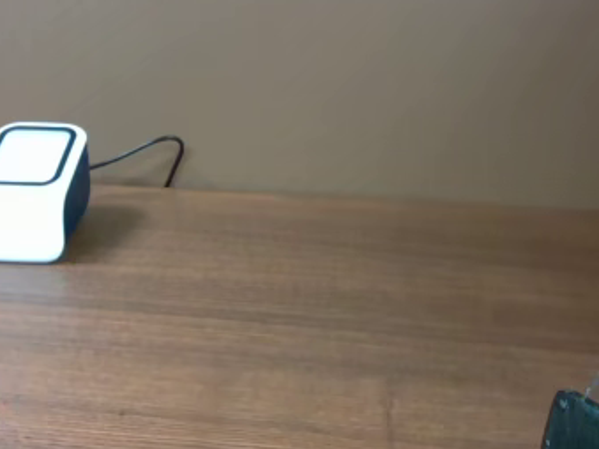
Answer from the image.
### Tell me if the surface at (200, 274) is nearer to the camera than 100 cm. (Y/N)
Y

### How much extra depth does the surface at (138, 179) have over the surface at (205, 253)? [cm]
12.4 cm

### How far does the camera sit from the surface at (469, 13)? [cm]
56.1 cm

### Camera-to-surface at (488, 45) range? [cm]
57.6 cm

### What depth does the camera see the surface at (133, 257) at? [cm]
50.2 cm

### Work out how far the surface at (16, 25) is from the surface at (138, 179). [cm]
20.1 cm

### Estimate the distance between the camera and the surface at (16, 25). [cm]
56.3 cm

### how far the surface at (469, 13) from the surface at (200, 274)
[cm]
36.1 cm

